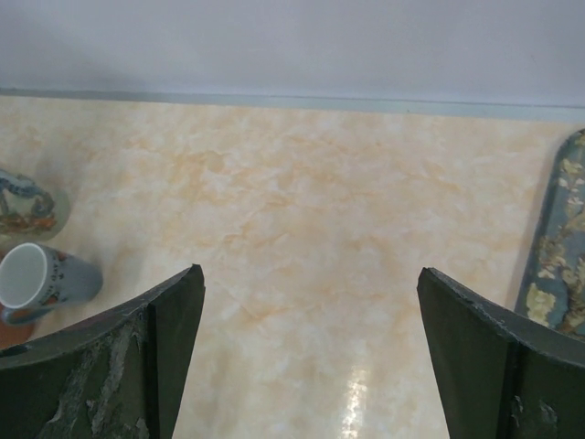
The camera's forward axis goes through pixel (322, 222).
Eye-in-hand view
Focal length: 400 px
Along the camera's axes (x right, y forward, z up), how many centimetres is the mug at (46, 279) from the gripper's fingertips in x, in y, and in z? Make each value positive if it lies on that axis's positive side of the fingertips.
=> (-27.9, 25.2, -3.8)
